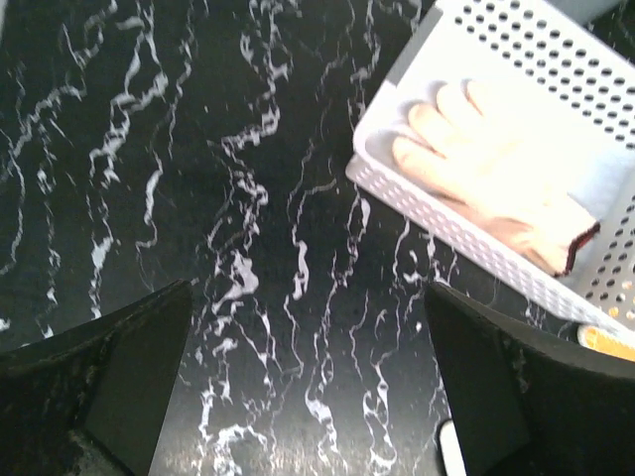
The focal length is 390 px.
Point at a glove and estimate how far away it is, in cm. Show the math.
Pixel: (481, 161)
Edge pixels: (412, 107), (598, 231)
Size in pixels = √((598 - 412)² + (231 - 107)²) = 224 px
Physical size ≈ 21.8 cm
Distance from the camera = focal length · physical size / size in pixels = 390 · 21.8 / 224 = 38.0 cm
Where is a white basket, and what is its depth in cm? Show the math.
Pixel: (523, 44)
Edge pixels: (471, 259), (611, 50)
Size in pixels = √((611 - 471)² + (259 - 50)²) = 252 px
Physical size ≈ 21.4 cm
Distance from the camera = focal length · physical size / size in pixels = 390 · 21.4 / 252 = 33.1 cm
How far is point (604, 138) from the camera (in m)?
0.405
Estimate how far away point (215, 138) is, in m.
0.362
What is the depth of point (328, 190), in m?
0.373
